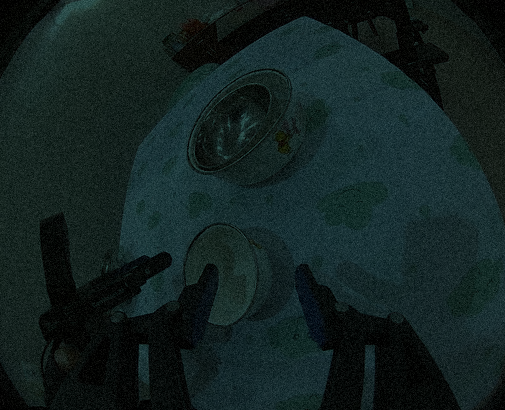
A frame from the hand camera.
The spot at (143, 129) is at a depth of 112 cm.
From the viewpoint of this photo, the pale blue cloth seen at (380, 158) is 16 cm away.
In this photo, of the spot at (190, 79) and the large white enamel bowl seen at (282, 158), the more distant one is the spot at (190, 79).
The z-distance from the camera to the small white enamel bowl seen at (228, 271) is 22 cm.
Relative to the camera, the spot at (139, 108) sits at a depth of 115 cm.
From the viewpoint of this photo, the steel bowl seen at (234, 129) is 25 cm away.
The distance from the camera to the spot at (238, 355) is 18 cm.
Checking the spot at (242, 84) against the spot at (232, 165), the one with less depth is the spot at (232, 165).
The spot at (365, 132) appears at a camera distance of 17 cm.
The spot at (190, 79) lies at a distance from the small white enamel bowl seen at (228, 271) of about 136 cm.
